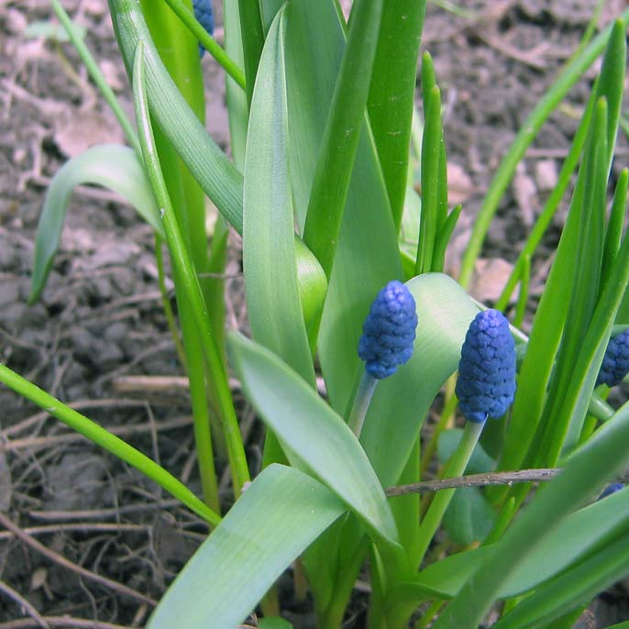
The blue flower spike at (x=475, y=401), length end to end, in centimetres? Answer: Approximately 5.3 centimetres
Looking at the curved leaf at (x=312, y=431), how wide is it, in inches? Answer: Approximately 0.5 inches
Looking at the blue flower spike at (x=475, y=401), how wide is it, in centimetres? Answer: Approximately 1.1 centimetres
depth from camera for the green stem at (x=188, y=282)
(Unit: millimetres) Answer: Approximately 285 millimetres
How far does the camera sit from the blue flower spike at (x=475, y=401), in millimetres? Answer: Approximately 263 millimetres
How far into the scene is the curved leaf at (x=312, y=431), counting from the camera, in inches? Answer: Approximately 9.6 inches
